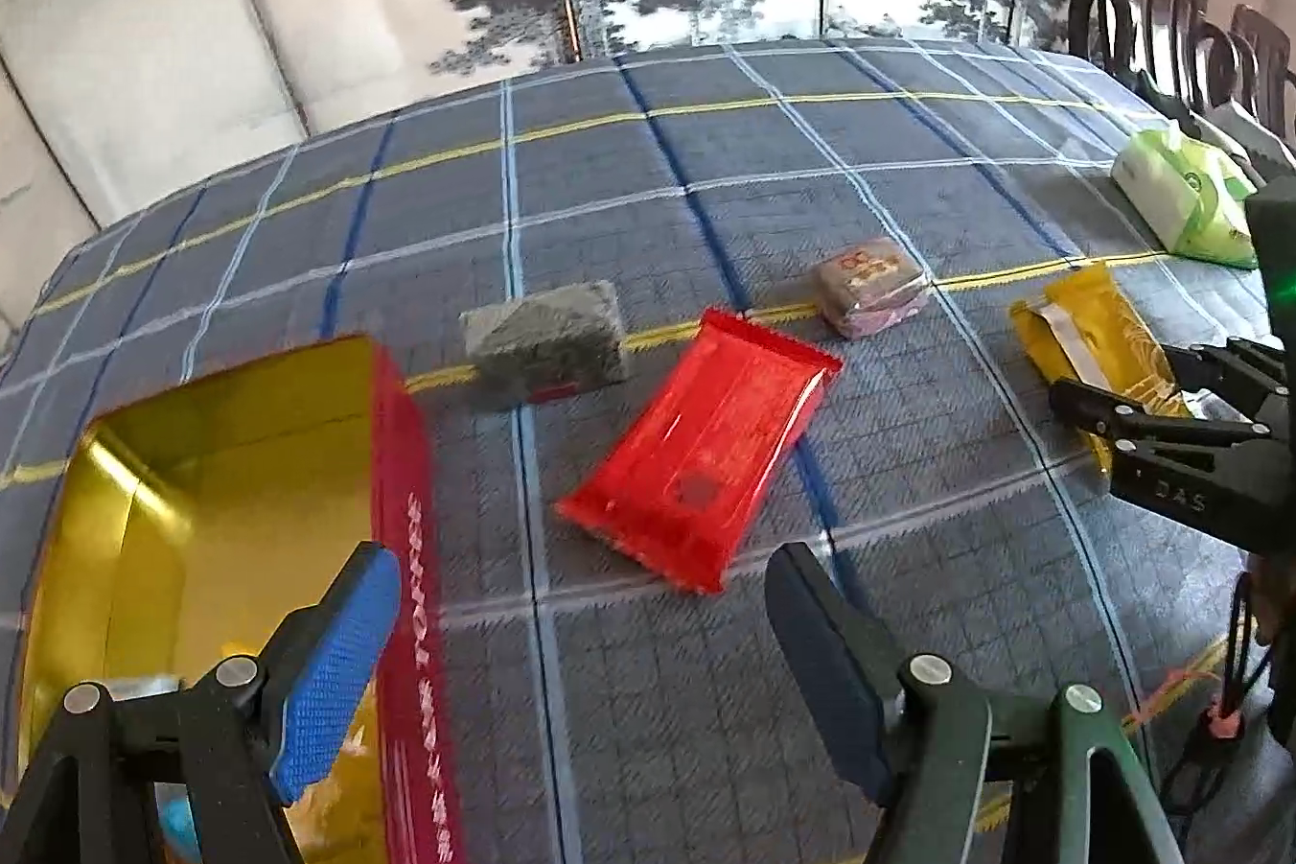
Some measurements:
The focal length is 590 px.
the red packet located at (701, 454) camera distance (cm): 20.0
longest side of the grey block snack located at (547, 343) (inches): 2.3
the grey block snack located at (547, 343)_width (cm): 4.2
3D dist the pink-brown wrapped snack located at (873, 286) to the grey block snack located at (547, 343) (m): 0.139
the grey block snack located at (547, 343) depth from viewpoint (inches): 8.6
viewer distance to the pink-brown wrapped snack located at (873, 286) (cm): 22.6
